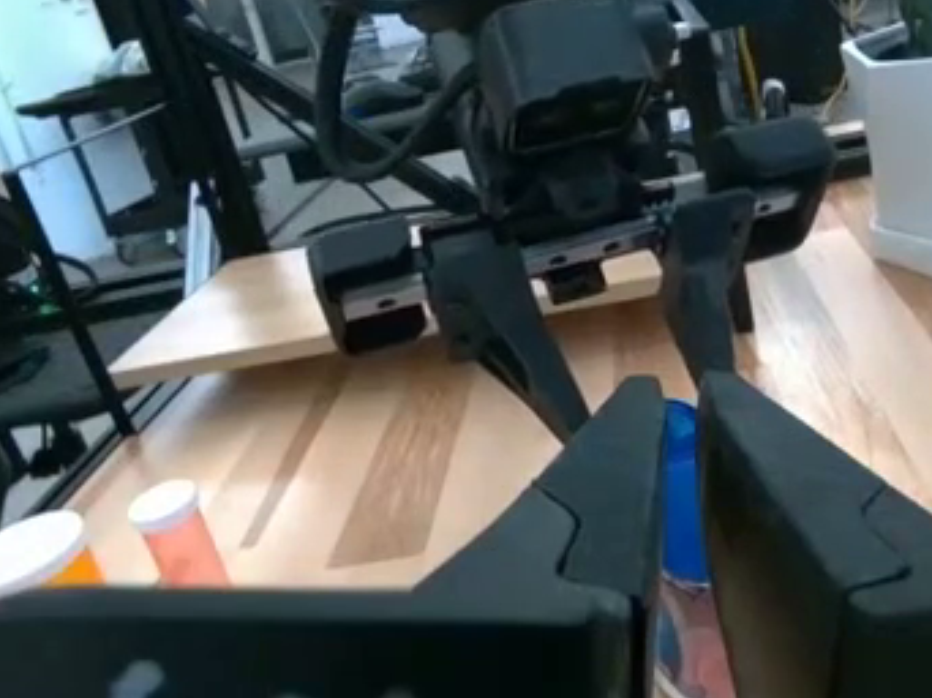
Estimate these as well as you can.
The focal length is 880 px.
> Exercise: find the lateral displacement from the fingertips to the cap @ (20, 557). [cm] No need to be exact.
Left 24 cm
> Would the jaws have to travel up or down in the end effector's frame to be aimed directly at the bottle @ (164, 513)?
Down
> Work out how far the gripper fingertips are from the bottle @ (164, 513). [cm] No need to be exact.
About 34 cm
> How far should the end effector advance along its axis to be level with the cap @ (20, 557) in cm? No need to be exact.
About 19 cm
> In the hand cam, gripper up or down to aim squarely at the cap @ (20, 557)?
Down
